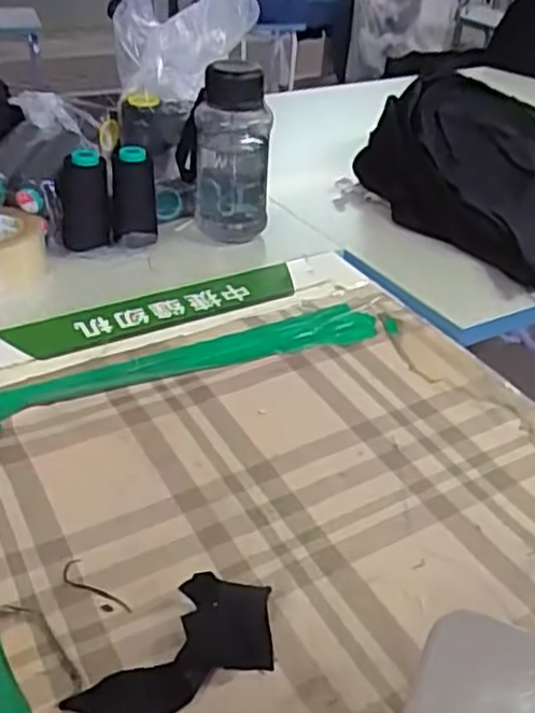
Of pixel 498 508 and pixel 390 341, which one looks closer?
pixel 498 508

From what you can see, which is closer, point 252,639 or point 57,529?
point 252,639

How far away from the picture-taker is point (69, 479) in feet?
1.83

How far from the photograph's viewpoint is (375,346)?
720 mm

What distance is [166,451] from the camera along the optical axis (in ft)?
1.93

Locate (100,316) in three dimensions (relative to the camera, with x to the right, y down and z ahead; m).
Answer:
(-0.162, -0.038, 0.729)

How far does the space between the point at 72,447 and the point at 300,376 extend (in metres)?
0.22

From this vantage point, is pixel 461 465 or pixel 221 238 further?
pixel 221 238

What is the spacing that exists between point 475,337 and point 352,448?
280 millimetres

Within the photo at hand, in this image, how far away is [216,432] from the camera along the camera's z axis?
610 mm

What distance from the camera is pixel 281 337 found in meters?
0.73

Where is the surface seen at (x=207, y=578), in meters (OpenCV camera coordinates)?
(-0.038, 0.138, 0.462)

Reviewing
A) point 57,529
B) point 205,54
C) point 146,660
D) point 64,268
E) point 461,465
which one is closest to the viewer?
point 146,660

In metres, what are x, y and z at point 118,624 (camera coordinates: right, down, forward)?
(-0.092, 0.166, 0.457)

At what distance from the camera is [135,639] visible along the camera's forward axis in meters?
0.45

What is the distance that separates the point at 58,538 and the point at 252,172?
20.85 inches

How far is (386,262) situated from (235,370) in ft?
1.17

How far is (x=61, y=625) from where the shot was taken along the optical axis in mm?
454

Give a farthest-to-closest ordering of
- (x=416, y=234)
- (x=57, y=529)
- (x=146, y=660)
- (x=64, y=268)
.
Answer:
(x=416, y=234), (x=64, y=268), (x=57, y=529), (x=146, y=660)

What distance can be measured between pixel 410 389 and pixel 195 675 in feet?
1.10

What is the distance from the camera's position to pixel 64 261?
33.60 inches

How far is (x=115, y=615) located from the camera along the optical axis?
463mm

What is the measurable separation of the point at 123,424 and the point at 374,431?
20.6 cm
